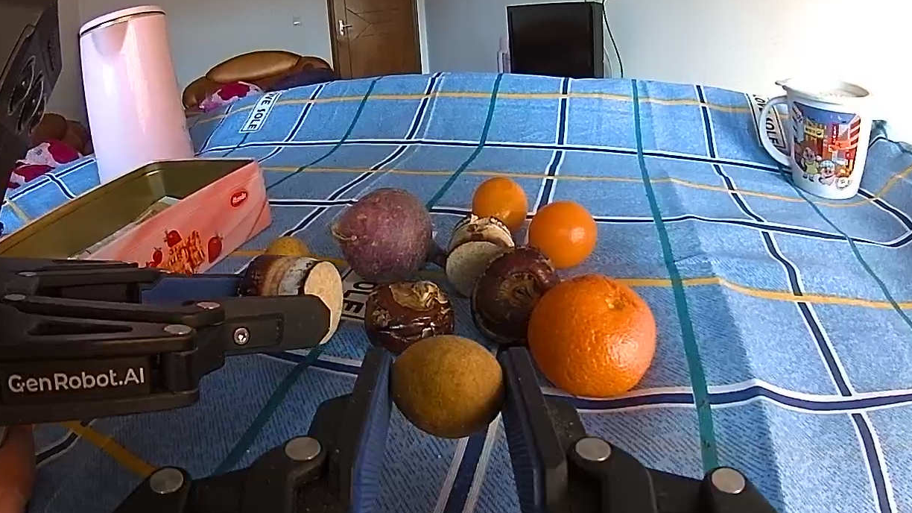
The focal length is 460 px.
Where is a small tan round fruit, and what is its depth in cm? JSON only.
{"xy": [446, 383], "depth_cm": 10.2}
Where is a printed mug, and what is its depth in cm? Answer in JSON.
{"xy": [828, 131], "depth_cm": 27.7}
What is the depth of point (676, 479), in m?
0.069
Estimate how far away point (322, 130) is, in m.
0.517
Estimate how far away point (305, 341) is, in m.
0.150
